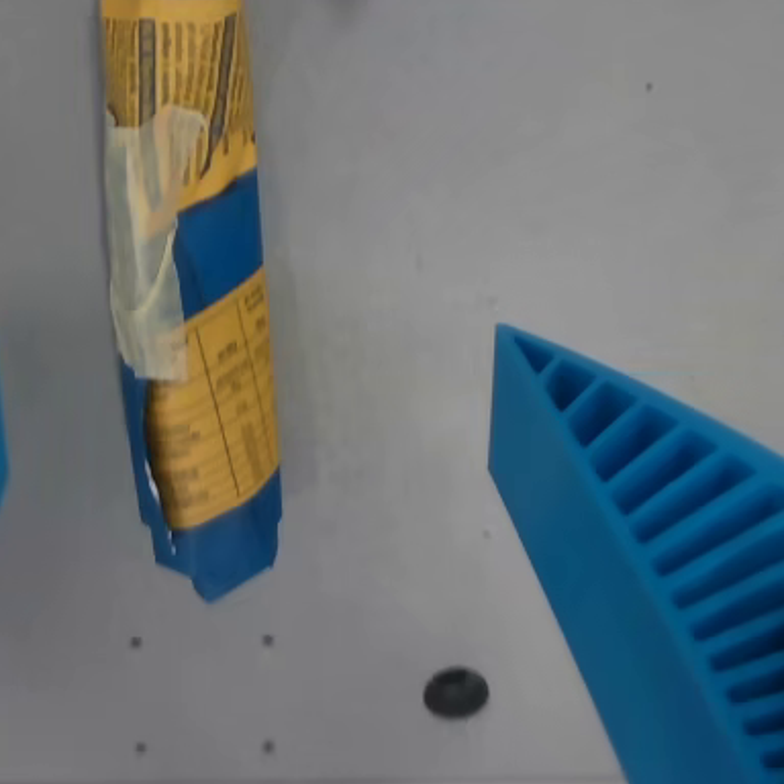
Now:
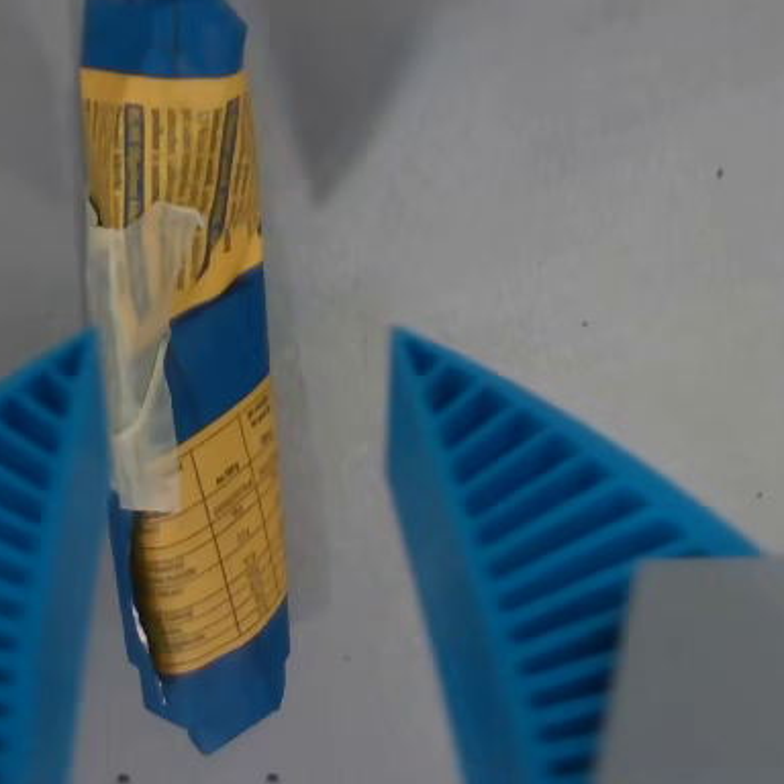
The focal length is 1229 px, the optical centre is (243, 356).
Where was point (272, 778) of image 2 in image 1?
[268, 639]
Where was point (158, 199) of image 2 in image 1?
[167, 101]
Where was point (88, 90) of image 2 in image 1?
[107, 10]
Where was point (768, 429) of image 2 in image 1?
[700, 318]
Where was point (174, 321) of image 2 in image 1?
[181, 213]
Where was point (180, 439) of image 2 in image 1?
[186, 317]
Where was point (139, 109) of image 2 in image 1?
[152, 23]
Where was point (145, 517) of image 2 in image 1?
[157, 385]
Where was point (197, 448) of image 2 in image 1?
[200, 325]
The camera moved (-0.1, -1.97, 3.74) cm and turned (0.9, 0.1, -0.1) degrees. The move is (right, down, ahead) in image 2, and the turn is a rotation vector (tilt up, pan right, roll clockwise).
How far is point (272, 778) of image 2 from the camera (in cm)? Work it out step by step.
Same point in image 1: (268, 639)
Lens distortion: small
With the camera's turn undone = (268, 639) rotated by (-0.9, -0.1, 0.1) degrees = (265, 659)
Disparity in y = 659 - 778 = -119 px
Pixels from centre = 659 - 356 = 303 px
Depth = (focal length * move down - pixels from centre * move ahead) / disparity = (1229 * (-1.97) - 303 * 3.74) / (-119) = (-2421.13 - 1133.22) / (-119) = -3554.35 / (-119) = 29.9 cm
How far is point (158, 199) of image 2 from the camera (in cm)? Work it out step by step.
Same point in image 1: (167, 101)
Lens distortion: small
With the camera's turn undone = (167, 101) rotated by (-0.9, -0.1, 0.1) degrees = (166, 121)
Disparity in y = 121 - 199 = -78 px
Pixels from centre = 121 - 356 = -235 px
Depth = (focal length * move down - pixels from centre * move ahead) / disparity = (1229 * (-1.97) - (-235) * 3.74) / (-78) = (-2421.13 - (-878.9)) / (-78) = -1542.23 / (-78) = 19.8 cm
